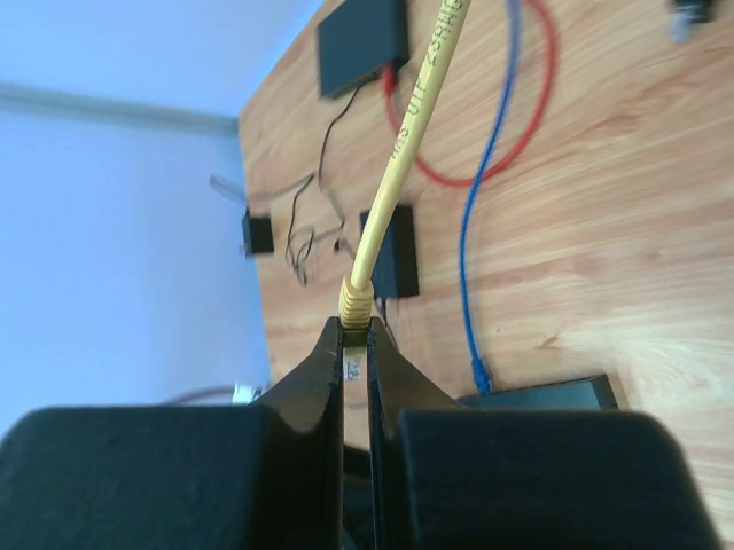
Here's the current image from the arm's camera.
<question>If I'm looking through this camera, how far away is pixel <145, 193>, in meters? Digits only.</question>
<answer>0.833</answer>
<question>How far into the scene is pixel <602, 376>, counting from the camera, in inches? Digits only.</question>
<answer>13.2</answer>
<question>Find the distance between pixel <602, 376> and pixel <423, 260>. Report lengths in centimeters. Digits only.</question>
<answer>21.9</answer>
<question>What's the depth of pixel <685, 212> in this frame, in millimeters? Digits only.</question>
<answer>293</answer>
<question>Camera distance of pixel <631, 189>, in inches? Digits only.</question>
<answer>12.6</answer>
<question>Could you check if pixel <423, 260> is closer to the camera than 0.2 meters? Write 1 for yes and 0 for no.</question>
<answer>0</answer>
